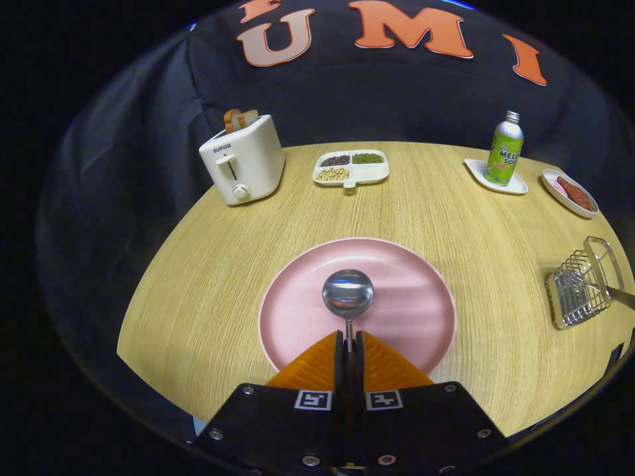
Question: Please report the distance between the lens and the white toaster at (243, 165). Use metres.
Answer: 0.369 m

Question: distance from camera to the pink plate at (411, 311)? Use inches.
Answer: 8.1 in

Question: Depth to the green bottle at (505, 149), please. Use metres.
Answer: 0.260 m

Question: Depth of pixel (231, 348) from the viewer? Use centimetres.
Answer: 22.2 cm

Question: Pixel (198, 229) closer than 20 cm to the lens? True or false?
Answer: false

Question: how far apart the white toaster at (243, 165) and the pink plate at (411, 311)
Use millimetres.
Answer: 380 mm

